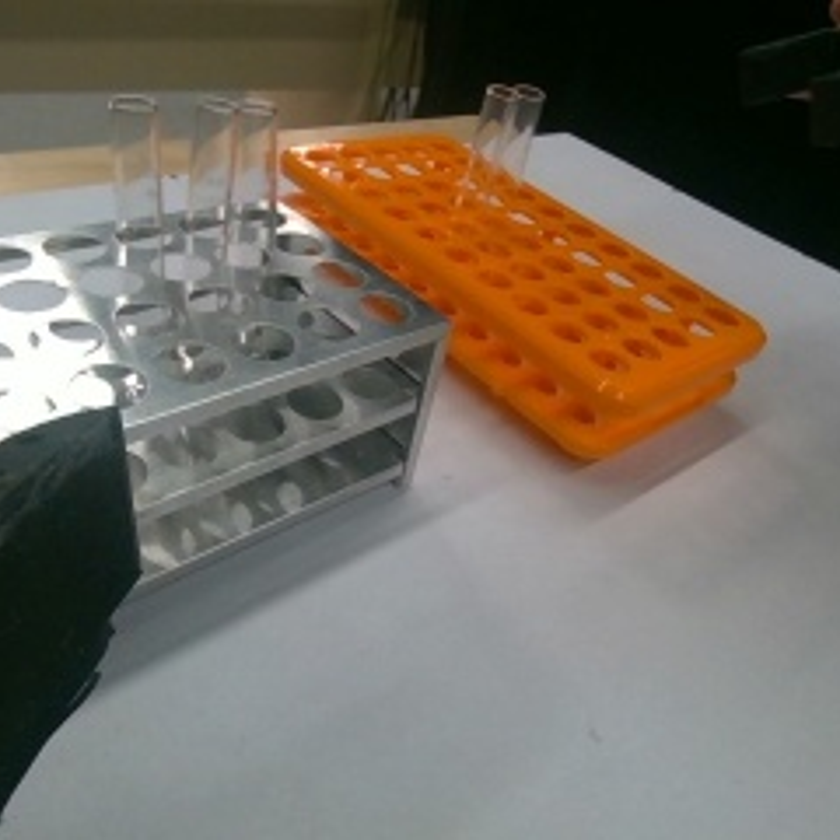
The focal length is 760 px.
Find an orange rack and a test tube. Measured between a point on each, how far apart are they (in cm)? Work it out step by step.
Orange rack: pixel (593, 341), depth ≈ 31.3 cm
Test tube: pixel (131, 110), depth ≈ 23.0 cm
Offset in the image plane ≈ 17.0 cm
Depth offset = 31.3 - 23.0 = 8.3 cm
Distance = √(offset in the image plane² + depth offset²) = √(17.0² + 8.3²) = 18.9 cm
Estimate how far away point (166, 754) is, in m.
0.196
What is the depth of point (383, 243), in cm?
36.0
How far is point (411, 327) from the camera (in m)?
0.244
